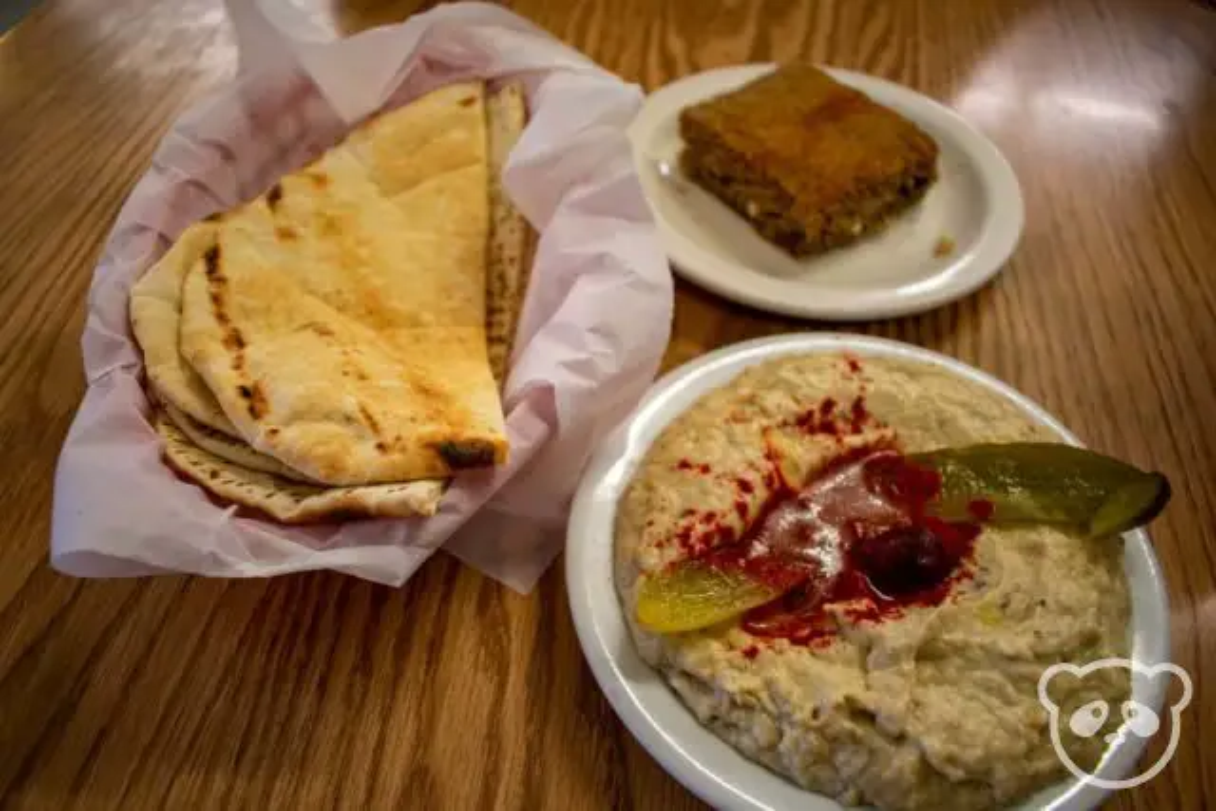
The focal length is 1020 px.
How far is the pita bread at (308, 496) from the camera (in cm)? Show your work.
Edge pixels: (159, 445), (433, 514)
Actual size: about 8.8 cm
Size in the image = sqrt((433 - 159)^2 + (514 - 445)^2) = 283 px
Distance from the camera = focal length * actual size / size in the image = 1020 * 8.8 / 283 = 31.7 cm
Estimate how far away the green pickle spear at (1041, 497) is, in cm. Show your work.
Edge pixels: (909, 457), (1171, 494)
Actual size: about 8.3 cm
Size in the image = sqrt((1171 - 909)^2 + (494 - 457)^2) = 265 px
Distance from the camera = focal length * actual size / size in the image = 1020 * 8.3 / 265 = 31.9 cm
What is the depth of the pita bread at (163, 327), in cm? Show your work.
Edge pixels: (207, 219), (228, 435)
Actual size: about 7.6 cm
Size in the image = sqrt((228 - 207)^2 + (435 - 219)^2) = 217 px
Distance from the camera = focal length * actual size / size in the image = 1020 * 7.6 / 217 = 35.7 cm
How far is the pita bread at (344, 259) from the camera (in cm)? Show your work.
Edge pixels: (424, 95), (424, 481)
Actual size: about 14.3 cm
Size in the image = 481 - 95 = 386 px
Distance from the camera = focal length * actual size / size in the image = 1020 * 14.3 / 386 = 37.8 cm
